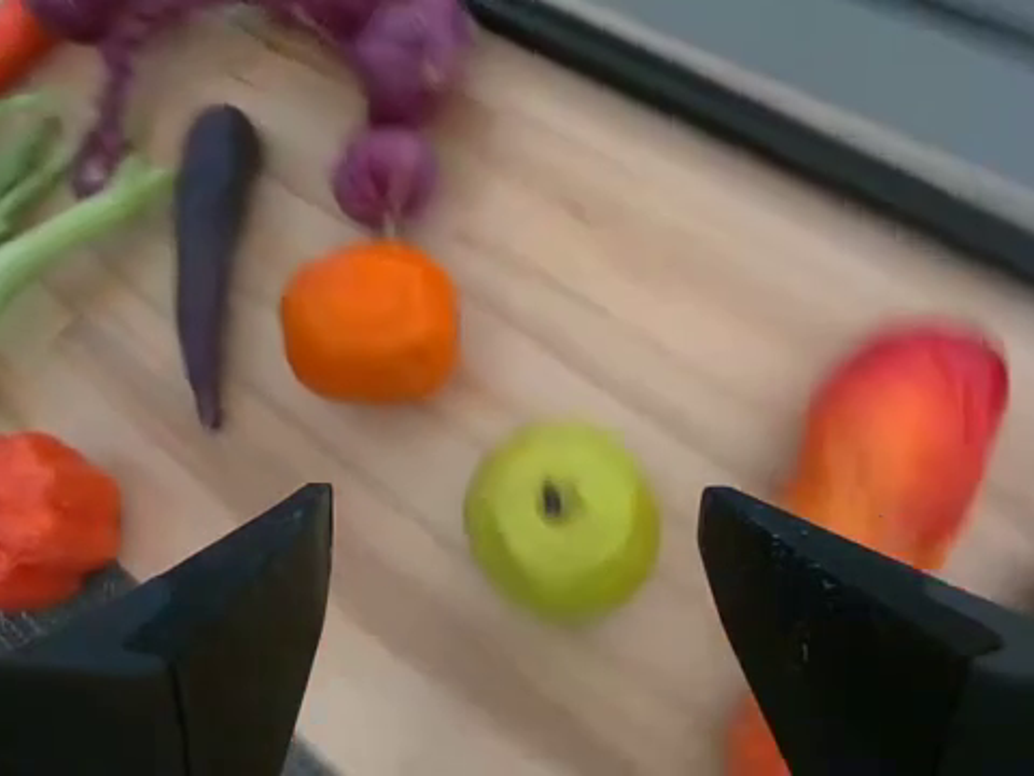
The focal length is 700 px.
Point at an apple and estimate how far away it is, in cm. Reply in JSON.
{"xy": [563, 524], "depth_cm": 23.3}
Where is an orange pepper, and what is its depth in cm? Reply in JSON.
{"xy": [14, 520], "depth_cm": 27.7}
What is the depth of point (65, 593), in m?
0.303
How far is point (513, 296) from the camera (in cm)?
32.9
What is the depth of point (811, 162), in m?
0.318
